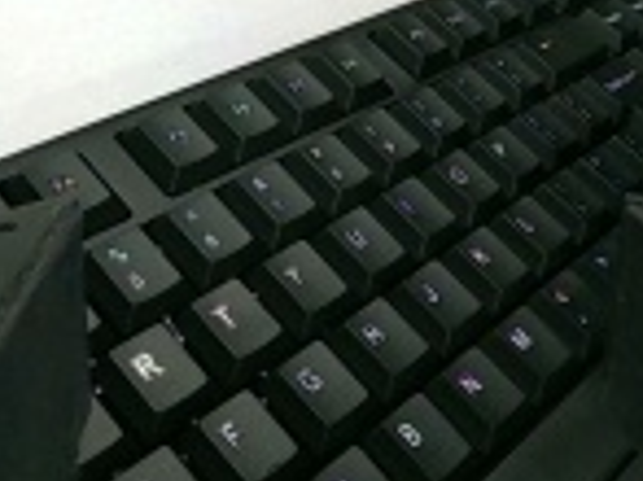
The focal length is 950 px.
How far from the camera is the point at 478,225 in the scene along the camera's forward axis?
22.3cm

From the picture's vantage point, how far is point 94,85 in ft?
0.767

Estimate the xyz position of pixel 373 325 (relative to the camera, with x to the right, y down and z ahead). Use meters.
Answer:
(0.010, 0.016, 0.187)

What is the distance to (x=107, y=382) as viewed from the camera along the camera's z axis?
0.162m

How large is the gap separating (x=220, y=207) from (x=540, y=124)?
99 mm

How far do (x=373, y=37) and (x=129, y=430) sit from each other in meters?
0.135

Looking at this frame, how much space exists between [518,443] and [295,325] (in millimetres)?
50

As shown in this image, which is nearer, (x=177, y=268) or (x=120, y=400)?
(x=120, y=400)

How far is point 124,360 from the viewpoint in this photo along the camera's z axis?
16.2 cm

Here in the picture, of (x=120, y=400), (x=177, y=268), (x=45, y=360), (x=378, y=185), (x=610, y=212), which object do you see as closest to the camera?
(x=45, y=360)

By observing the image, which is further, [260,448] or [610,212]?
[610,212]

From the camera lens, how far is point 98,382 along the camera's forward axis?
163 millimetres

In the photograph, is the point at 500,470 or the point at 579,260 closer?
the point at 500,470

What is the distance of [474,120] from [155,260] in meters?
0.101

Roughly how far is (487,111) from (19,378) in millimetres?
183

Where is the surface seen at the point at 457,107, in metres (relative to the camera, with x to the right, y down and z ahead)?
(0.034, -0.034, 0.243)

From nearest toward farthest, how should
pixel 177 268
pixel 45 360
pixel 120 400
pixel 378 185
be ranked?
1. pixel 45 360
2. pixel 120 400
3. pixel 177 268
4. pixel 378 185

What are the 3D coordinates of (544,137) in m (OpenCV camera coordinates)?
(0.057, -0.027, 0.246)

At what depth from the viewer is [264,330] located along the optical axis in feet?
0.579

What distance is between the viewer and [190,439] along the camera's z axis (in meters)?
0.160

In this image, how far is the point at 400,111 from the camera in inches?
9.15

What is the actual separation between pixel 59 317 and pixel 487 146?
163 millimetres

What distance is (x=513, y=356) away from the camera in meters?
0.196
